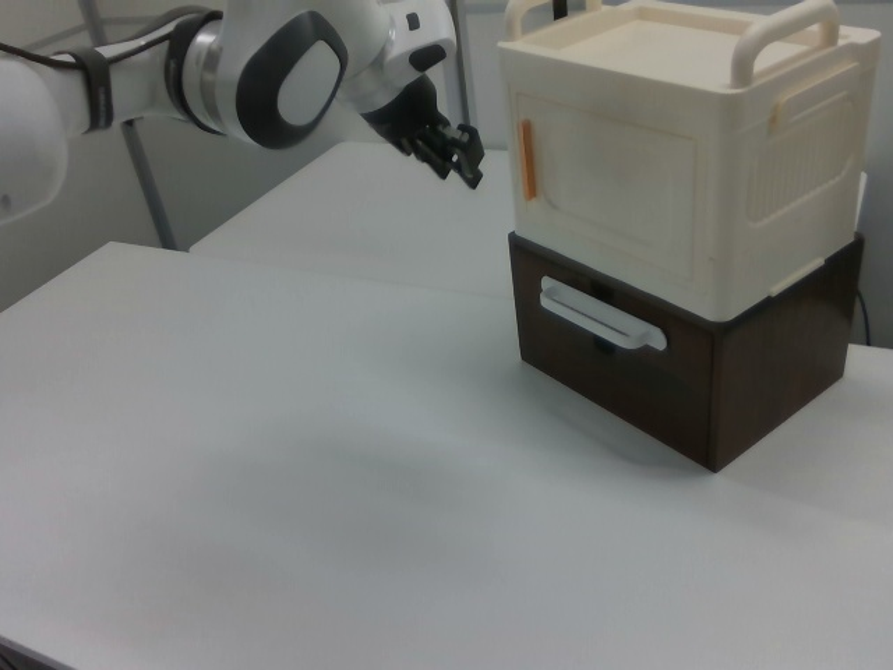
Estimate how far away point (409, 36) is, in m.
0.76
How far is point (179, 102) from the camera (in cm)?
73.1
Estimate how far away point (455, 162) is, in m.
0.89
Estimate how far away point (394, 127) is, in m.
0.82
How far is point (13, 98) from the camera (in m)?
0.53
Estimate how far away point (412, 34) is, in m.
0.76
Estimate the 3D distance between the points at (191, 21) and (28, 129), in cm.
23.9
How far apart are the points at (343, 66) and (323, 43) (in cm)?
3.1
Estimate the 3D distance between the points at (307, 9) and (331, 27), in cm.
2.7
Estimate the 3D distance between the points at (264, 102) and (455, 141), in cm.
23.6
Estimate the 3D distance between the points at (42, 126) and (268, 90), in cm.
18.0
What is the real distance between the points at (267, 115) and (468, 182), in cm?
29.9
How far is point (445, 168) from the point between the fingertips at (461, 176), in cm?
2.2
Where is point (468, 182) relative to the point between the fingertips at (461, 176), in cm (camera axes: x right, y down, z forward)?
0.7, 1.2, -3.0
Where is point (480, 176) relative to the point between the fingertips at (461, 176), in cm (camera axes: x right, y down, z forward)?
2.1, 0.5, -2.8
